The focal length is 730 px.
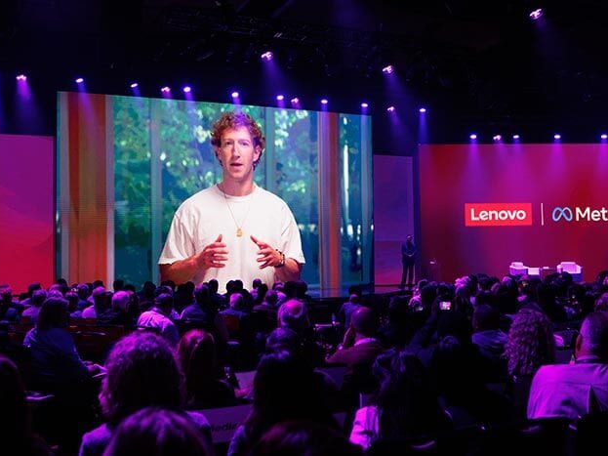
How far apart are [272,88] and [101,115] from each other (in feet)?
11.8

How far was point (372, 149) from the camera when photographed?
1658 centimetres

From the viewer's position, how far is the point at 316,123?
15654mm

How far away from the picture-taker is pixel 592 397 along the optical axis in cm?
319

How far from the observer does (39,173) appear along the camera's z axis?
1374 cm

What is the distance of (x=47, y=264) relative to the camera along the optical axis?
44.8 feet

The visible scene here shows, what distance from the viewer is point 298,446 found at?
3.89ft

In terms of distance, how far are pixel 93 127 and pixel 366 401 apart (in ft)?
37.1

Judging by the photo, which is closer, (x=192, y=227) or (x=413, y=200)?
(x=192, y=227)

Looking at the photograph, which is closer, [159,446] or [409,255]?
[159,446]

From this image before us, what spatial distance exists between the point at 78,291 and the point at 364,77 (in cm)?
851

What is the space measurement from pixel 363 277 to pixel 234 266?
3.29 meters

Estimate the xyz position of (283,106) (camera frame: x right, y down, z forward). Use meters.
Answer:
(-0.44, -2.57, 15.49)

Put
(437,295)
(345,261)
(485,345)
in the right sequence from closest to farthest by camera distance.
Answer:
(485,345)
(437,295)
(345,261)

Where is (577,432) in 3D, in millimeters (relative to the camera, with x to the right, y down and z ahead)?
(1078, 805, 2864)

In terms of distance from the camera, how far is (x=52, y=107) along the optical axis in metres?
13.8

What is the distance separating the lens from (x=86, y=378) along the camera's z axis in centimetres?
506

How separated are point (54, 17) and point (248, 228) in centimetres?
521

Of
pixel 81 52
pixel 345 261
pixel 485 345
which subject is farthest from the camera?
pixel 345 261

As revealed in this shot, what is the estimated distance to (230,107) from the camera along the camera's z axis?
48.5ft

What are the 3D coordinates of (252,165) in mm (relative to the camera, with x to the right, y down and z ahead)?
(-1054, -1274, 14861)

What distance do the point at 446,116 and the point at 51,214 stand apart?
9.56m

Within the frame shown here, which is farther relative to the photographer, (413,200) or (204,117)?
(413,200)
